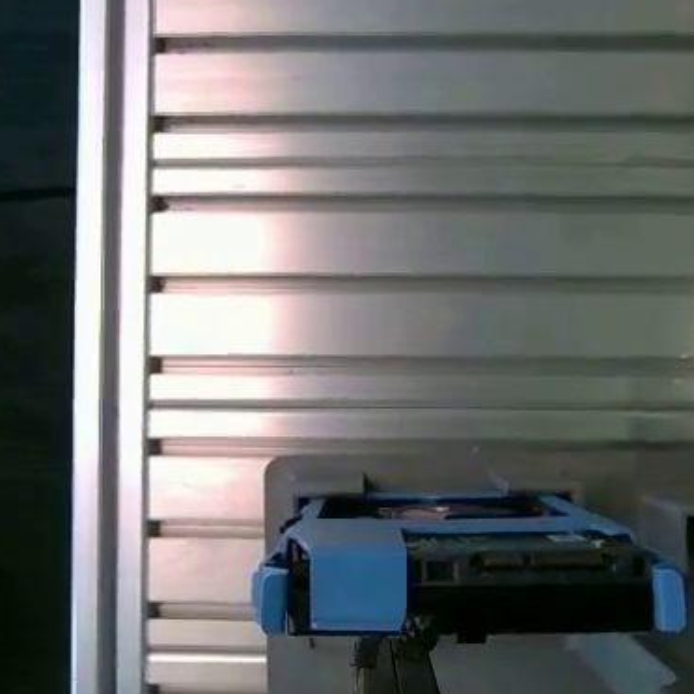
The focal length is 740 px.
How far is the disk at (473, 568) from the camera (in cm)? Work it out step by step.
True span ≈ 11.3 cm
Edge pixels: (258, 568), (680, 568)
Span in the image = 680 - 258 = 422 px
Depth = focal length · true span / span in the image = 740 · 11.3 / 422 = 19.8 cm
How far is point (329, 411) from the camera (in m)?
0.358
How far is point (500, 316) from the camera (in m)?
0.357
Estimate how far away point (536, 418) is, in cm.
35.6
